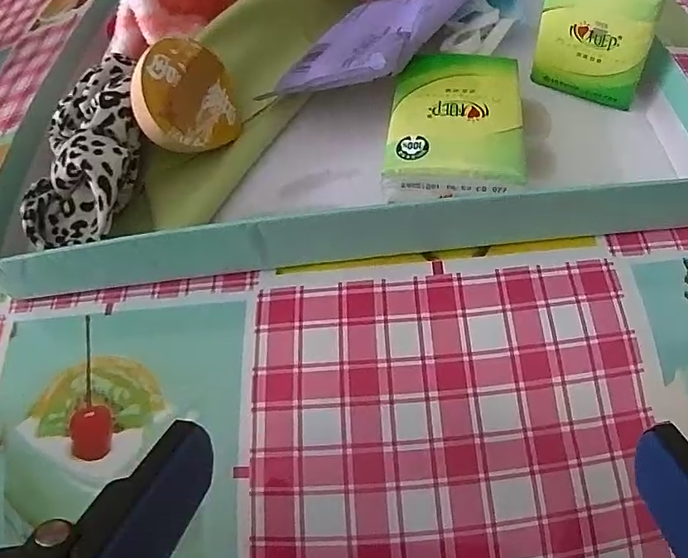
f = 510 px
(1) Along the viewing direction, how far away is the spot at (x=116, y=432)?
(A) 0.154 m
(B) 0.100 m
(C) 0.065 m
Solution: (A)
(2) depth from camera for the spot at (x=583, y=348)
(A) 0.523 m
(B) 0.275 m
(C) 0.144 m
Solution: (C)
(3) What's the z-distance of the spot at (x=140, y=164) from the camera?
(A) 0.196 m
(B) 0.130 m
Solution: (A)
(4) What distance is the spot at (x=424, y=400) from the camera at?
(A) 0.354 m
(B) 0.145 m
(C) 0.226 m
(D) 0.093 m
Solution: (B)
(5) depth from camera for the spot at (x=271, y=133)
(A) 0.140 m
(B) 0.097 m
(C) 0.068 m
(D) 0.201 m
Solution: (D)
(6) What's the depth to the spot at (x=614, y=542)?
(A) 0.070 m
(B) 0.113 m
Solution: (B)
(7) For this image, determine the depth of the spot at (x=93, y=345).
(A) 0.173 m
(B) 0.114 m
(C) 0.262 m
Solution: (A)
